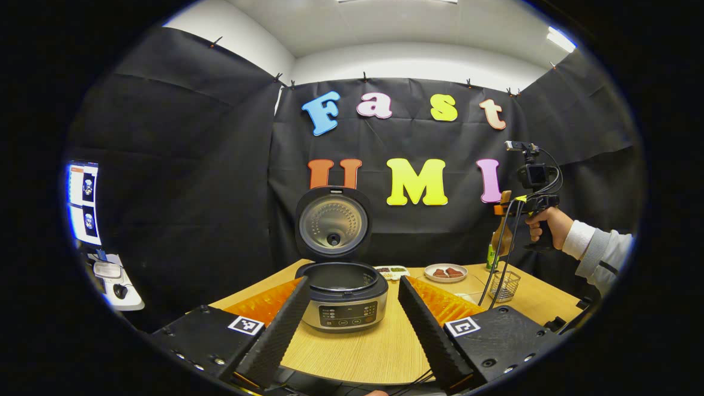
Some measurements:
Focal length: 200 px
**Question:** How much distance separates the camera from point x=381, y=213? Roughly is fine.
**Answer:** Close to 99 cm.

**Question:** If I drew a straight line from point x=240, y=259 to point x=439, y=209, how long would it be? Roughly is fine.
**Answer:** Roughly 112 cm.

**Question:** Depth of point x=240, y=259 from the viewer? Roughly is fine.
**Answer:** Somewhere near 87 cm.

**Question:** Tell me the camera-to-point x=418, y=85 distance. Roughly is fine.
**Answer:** Roughly 102 cm from the viewpoint.

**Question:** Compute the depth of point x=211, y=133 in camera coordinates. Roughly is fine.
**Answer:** Maybe 73 cm.

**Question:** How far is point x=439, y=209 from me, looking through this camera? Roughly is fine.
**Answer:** Roughly 94 cm.

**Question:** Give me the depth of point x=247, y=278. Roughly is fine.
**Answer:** Roughly 88 cm from the viewpoint.

